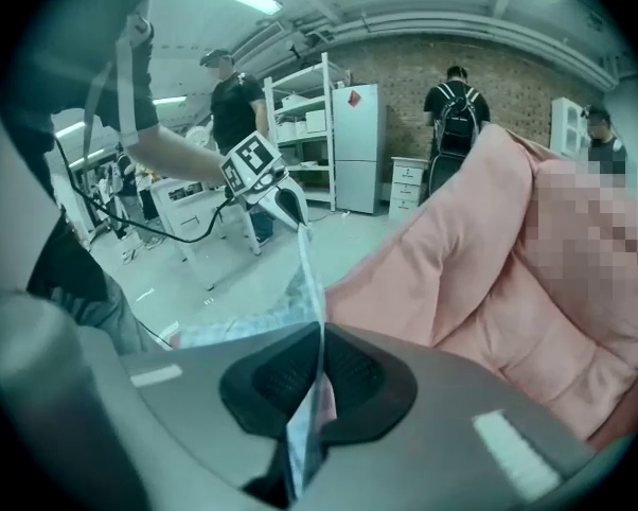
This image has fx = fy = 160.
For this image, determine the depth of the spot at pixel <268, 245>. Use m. 1.530m
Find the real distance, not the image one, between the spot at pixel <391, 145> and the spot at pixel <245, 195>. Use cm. 235.5cm
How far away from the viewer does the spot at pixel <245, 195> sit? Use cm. 24.2cm
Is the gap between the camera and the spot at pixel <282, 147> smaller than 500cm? Yes
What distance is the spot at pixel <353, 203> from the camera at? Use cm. 195.6cm
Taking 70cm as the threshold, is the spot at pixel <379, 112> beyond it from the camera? Yes
